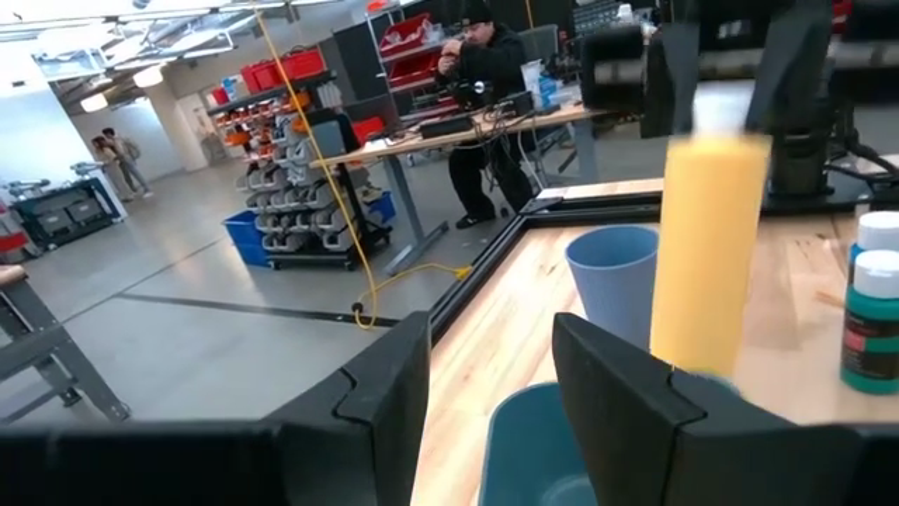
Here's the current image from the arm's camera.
Which way and how far, horizontally and vertically, to line the fingers up with the small teal-banded bottle @ (868, 367)?
27.6 cm right, then 12.2 cm down
Camera view: the blue cup @ (610, 255) left or right of the gripper?
right
Can you tell me the distance from the gripper's fingers to the white cap @ (875, 283)?
31.8 cm
